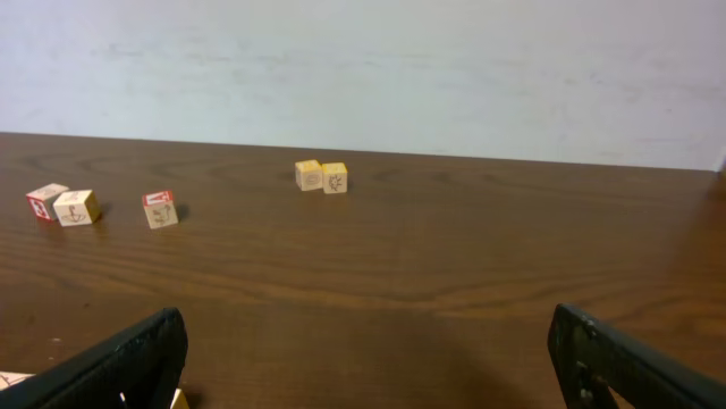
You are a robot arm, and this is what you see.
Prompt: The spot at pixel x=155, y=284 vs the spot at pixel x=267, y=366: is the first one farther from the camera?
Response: yes

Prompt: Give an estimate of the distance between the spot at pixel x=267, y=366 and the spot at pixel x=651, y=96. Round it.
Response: 0.60 m

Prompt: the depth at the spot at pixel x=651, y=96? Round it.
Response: 0.51 m

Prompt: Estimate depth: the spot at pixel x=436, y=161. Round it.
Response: 0.57 m

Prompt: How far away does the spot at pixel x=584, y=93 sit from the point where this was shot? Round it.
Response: 0.51 m

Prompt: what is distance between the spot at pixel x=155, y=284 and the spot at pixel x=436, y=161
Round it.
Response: 0.41 m

